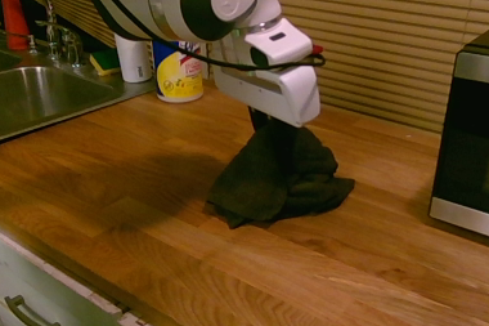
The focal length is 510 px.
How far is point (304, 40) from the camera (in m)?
0.606
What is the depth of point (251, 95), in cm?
69.2
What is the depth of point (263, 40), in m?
0.605
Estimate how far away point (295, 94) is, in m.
0.605
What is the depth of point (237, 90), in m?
0.718
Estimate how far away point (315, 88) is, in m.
0.620
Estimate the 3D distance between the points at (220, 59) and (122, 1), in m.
0.185
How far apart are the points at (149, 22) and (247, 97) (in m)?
0.189
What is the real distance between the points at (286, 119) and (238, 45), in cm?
10.7
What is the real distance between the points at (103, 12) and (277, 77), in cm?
21.0
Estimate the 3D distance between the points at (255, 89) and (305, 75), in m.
0.092
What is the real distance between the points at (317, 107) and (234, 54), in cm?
12.0
